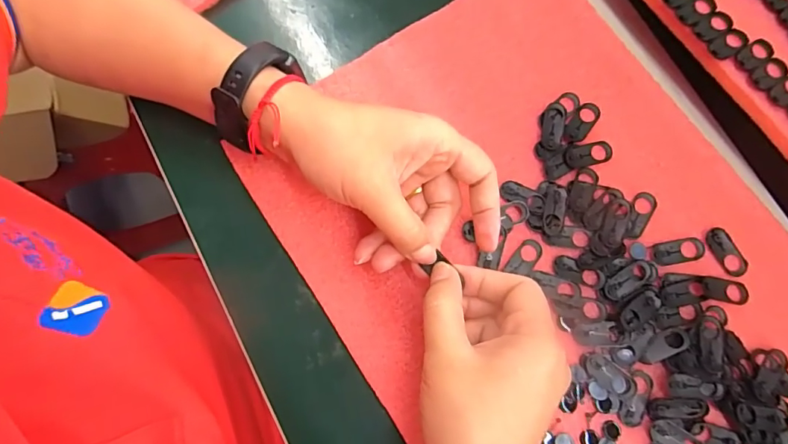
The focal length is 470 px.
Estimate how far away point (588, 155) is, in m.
0.298
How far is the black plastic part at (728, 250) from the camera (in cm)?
28.8
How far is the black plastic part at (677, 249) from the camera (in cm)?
29.0
